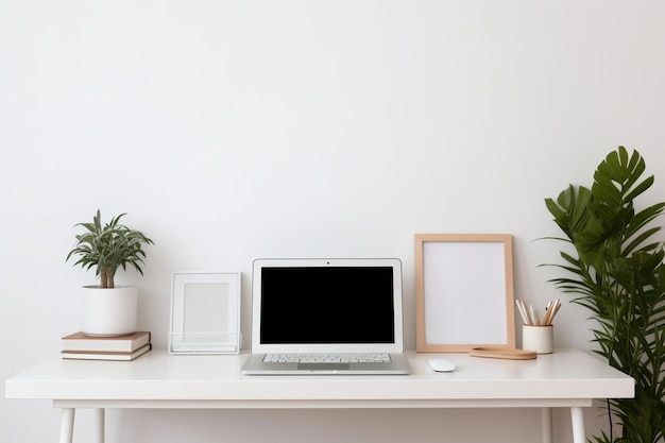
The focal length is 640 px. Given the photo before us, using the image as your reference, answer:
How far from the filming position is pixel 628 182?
1.85 meters

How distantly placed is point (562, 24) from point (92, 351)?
5.93 ft

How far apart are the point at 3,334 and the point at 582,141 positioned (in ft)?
6.56

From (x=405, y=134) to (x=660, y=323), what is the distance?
1.03 m

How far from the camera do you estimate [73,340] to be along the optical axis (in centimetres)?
186

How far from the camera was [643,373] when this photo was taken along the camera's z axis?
6.14ft

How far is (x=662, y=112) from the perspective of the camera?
2109 mm

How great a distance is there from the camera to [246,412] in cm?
206

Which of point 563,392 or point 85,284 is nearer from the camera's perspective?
point 563,392

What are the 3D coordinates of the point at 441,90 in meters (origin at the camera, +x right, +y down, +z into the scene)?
(0.36, -0.43, 2.11)

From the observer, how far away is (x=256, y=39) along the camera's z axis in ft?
6.91

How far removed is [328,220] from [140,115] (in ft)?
2.34

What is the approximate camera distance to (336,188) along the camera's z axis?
2.09m

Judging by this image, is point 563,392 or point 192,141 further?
point 192,141

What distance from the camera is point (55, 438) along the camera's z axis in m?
2.06

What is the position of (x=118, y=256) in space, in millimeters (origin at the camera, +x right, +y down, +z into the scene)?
(-653, 107, 1940)

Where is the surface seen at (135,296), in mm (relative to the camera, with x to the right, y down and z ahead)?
(-615, 235, 1984)

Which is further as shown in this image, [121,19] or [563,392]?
[121,19]

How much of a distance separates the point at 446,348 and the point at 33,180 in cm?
145

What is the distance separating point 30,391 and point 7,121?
965 millimetres

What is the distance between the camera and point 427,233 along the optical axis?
2.08m
